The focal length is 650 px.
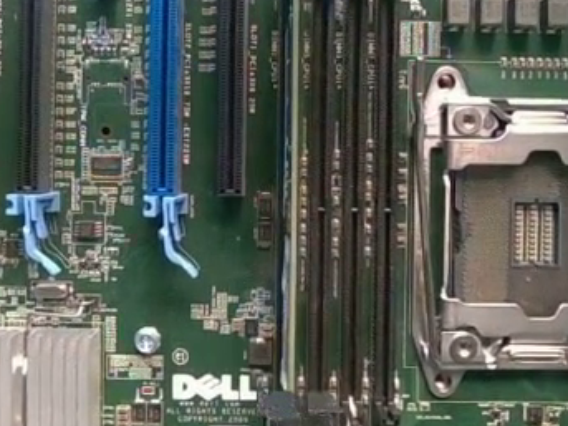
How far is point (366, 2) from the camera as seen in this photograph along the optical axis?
0.658ft

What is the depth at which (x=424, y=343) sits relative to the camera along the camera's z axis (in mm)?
209

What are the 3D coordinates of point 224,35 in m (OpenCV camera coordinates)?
(-0.018, -0.055, 0.197)

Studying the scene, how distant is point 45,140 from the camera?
201 millimetres

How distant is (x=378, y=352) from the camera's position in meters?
0.21

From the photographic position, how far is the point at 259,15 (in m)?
0.20

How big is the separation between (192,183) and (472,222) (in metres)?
0.09

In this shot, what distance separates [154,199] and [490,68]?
4.45 inches

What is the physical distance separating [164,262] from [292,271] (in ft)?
0.14

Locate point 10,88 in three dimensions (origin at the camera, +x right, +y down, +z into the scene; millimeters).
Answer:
(-87, -40, 203)

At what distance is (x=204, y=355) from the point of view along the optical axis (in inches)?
8.29

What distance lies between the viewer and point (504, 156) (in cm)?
20.0

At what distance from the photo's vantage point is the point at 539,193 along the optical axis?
20.6cm

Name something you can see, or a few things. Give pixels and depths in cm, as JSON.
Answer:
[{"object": "silver processor socket", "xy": [543, 227], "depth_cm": 20.9}, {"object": "ram", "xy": [287, 171], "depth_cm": 19.9}]

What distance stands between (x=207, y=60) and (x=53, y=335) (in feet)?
0.32
